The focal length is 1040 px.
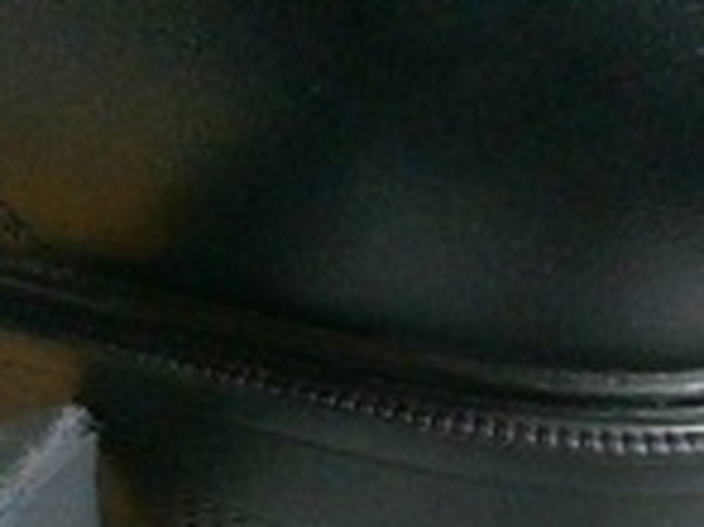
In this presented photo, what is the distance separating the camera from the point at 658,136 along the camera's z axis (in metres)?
0.07

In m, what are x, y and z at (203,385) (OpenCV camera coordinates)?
(-0.012, 0.010, 0.085)

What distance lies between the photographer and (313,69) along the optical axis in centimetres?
7.2

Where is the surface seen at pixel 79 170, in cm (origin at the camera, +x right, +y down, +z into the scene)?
(-2.1, -0.7, 8.4)

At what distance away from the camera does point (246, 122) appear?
0.08m

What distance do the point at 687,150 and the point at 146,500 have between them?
56mm

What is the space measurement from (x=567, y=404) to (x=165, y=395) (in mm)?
33

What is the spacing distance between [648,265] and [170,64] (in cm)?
3.6

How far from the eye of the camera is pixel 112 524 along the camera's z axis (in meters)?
0.10

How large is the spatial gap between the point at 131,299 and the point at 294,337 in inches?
0.59

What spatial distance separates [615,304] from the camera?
74 millimetres

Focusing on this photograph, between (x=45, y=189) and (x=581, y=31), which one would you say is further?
(x=45, y=189)

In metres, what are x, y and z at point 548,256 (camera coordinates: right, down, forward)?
(0.014, 0.000, 0.074)

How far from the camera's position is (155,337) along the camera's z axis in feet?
0.29

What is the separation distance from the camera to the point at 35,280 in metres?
0.09

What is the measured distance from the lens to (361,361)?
8.2cm

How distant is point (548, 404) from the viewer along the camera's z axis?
77mm
